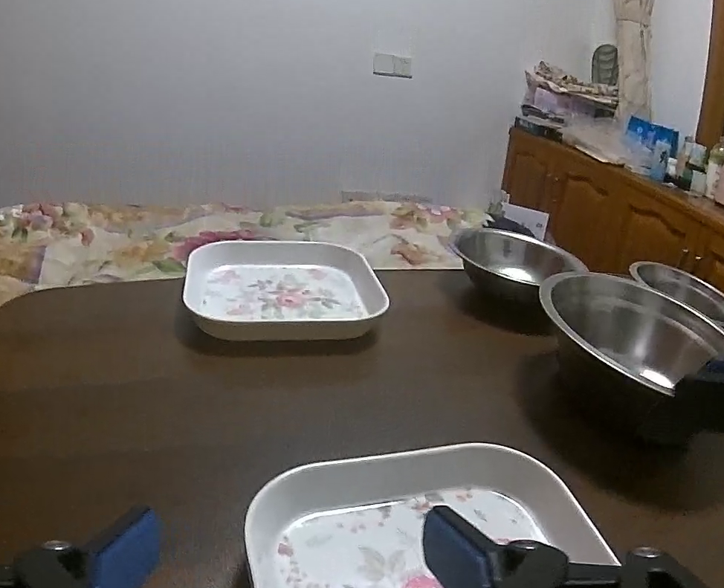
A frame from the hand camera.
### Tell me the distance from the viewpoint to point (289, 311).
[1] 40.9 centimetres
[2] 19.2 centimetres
1

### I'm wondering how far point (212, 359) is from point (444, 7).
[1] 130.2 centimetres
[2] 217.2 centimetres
2

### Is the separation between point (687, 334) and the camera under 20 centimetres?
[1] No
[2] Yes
1

